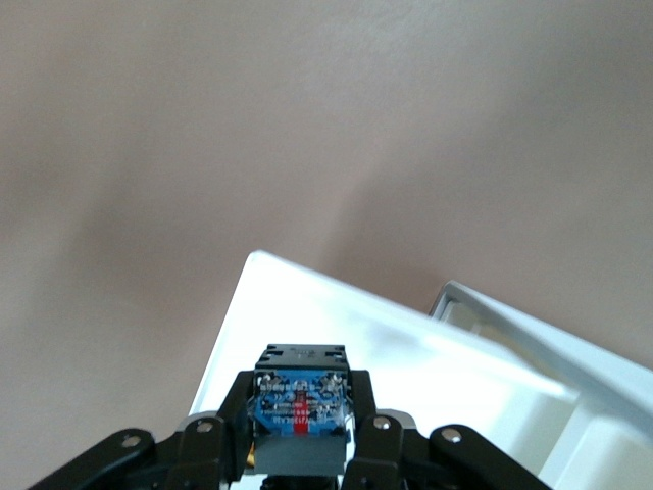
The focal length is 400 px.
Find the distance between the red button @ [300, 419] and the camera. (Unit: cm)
Approximately 14.3 cm
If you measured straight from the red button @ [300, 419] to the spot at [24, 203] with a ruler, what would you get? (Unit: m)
Approximately 0.388 m
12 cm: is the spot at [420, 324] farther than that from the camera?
Yes
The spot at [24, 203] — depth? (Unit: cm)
Approximately 38.3 cm
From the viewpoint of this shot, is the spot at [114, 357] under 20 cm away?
No
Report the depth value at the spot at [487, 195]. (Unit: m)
Approximately 0.390 m
